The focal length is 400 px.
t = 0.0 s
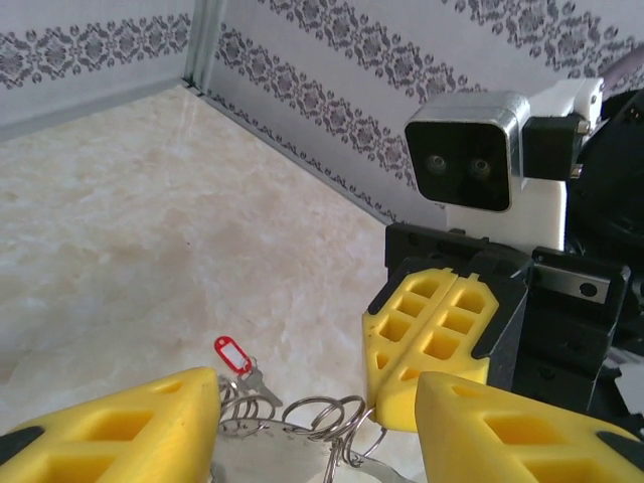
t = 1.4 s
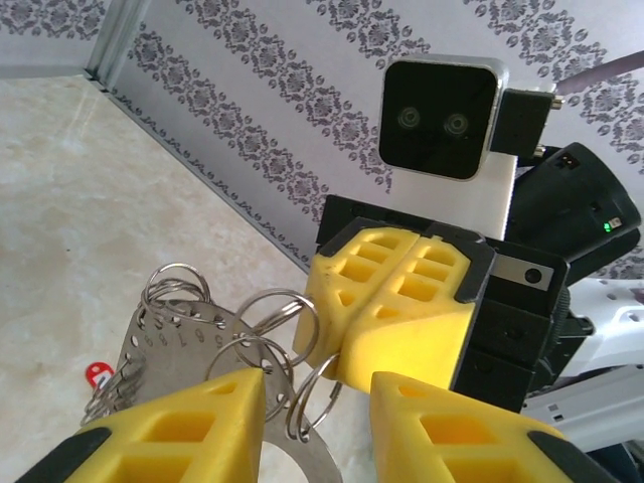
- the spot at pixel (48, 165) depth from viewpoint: 0.477 metres.
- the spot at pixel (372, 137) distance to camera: 0.642 metres.
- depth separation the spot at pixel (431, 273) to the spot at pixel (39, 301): 0.241 metres.
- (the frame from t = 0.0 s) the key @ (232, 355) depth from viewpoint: 0.418 metres.
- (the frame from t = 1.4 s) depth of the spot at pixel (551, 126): 0.564 metres.
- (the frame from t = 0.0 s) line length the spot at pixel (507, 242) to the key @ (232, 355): 0.317 metres.
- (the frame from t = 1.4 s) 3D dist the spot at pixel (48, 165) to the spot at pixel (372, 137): 0.456 metres.
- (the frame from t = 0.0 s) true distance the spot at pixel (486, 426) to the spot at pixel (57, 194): 0.531 metres.
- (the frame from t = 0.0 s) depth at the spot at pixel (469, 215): 0.186 metres.
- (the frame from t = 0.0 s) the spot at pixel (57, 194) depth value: 0.467 metres.
